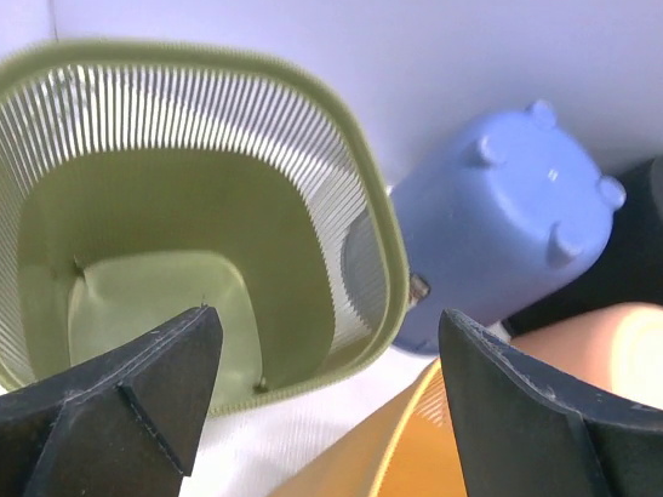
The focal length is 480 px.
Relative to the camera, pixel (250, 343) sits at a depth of 55.5 centimetres.
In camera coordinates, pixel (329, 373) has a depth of 29.8 centimetres.
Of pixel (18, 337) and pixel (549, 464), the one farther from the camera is pixel (18, 337).
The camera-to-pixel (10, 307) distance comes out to 30.4 centimetres.
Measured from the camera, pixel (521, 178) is 45.6 centimetres away.
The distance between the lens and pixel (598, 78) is 54.3 centimetres.
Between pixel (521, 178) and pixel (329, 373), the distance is 28.5 centimetres.
